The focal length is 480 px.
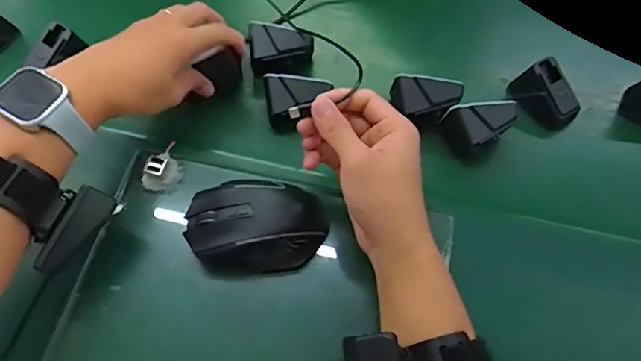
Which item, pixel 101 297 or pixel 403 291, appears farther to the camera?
pixel 101 297

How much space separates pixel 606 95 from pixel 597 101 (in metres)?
0.013

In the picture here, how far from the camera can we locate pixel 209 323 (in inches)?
15.65

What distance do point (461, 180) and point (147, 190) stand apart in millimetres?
302

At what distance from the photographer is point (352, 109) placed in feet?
1.246

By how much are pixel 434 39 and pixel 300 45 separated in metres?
0.171

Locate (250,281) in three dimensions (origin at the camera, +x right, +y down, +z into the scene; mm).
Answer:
(-59, 85, 407)

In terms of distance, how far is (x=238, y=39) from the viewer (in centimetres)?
45.2

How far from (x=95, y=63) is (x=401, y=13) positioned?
35.4 cm

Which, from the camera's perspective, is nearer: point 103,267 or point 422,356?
point 422,356

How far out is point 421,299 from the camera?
0.328 meters

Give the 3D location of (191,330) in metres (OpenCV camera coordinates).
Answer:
(-0.105, 0.123, 0.395)

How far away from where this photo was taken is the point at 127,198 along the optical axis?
435 millimetres

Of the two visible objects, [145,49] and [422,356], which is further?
[145,49]

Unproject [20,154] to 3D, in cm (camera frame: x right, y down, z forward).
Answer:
(-20.9, -1.8, 33.6)

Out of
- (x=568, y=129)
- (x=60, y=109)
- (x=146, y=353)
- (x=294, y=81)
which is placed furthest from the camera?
(x=568, y=129)

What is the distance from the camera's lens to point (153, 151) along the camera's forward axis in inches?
18.07

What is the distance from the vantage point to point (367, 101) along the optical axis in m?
0.378

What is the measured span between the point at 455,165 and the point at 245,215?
0.223 meters

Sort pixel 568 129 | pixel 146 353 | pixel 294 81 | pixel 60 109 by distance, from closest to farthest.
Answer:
pixel 60 109 < pixel 146 353 < pixel 294 81 < pixel 568 129

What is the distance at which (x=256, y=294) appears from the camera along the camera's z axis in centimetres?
40.4

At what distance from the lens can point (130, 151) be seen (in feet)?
1.481

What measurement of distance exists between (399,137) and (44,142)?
25.7 cm
